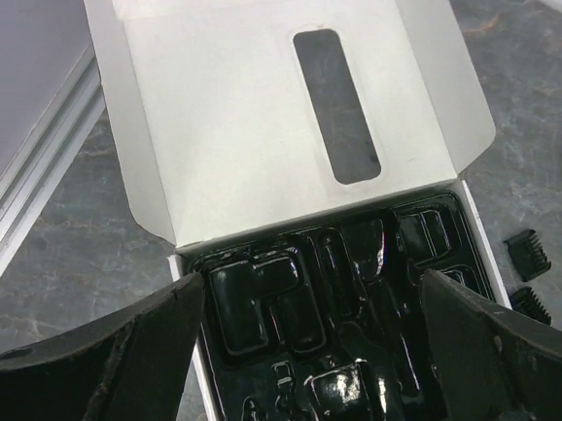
distance from fingertips to the black moulded plastic tray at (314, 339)? Measure in inches.
7.3
